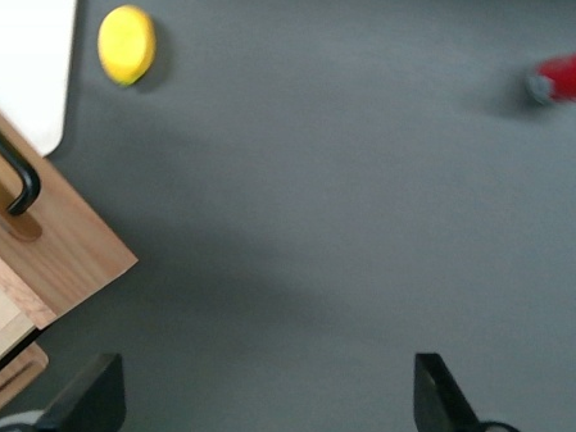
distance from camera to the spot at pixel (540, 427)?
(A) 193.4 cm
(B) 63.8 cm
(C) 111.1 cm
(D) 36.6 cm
(B)
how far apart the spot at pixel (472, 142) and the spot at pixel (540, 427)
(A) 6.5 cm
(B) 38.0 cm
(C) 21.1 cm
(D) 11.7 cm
(B)
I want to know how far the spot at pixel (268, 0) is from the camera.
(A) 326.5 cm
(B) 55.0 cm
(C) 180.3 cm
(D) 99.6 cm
(B)
